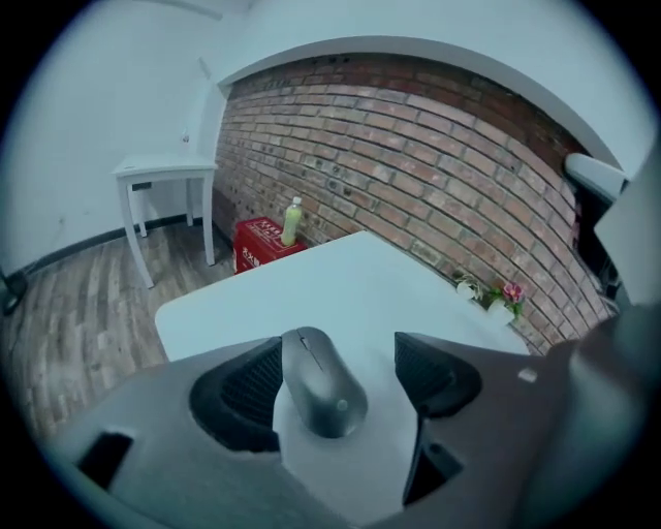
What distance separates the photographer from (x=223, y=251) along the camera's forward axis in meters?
1.211

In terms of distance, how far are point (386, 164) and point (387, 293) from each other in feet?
1.447

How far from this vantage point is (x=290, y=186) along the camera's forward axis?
2.341 ft

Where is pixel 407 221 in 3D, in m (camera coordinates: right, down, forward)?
(0.252, -0.138, 0.494)

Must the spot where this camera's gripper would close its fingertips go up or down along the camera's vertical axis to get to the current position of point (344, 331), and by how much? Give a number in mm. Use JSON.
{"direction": "down", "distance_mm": 39}

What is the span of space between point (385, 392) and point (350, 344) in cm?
7.1

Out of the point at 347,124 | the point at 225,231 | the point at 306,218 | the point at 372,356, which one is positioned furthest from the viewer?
the point at 225,231

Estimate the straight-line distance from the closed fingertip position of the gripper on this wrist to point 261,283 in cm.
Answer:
15.2

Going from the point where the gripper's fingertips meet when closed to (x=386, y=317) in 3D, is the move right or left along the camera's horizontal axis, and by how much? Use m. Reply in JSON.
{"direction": "right", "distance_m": 0.080}

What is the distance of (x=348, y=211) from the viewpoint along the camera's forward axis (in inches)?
23.50

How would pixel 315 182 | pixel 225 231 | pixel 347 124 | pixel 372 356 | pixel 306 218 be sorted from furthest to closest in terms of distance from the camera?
pixel 225 231
pixel 306 218
pixel 315 182
pixel 347 124
pixel 372 356

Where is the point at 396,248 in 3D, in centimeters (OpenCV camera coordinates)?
(22.5, -4.8, 53.8)

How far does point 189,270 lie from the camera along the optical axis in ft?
3.127

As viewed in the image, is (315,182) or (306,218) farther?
(306,218)

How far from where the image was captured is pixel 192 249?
3.611 feet

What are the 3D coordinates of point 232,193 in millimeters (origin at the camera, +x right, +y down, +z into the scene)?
(-782, -531, 1035)

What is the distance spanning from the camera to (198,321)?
137 millimetres

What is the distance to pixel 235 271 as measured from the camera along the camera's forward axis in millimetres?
908

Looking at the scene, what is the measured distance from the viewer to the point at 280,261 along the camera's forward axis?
26.1 centimetres

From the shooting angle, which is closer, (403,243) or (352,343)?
(352,343)

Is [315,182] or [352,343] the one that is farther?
[315,182]

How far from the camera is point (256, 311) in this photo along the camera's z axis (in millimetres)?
176

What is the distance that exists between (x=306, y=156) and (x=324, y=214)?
0.937 ft

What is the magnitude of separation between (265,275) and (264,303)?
5.1cm

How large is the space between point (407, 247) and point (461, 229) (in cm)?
18.8

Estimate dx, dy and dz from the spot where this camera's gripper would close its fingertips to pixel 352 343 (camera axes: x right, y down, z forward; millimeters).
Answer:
(17, 51, 76)

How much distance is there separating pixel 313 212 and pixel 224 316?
607mm
